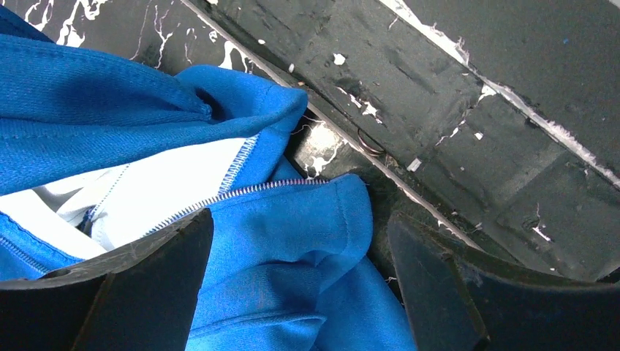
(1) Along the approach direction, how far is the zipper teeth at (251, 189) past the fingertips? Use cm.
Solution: 3.7 cm
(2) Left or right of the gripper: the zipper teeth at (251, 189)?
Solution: Left
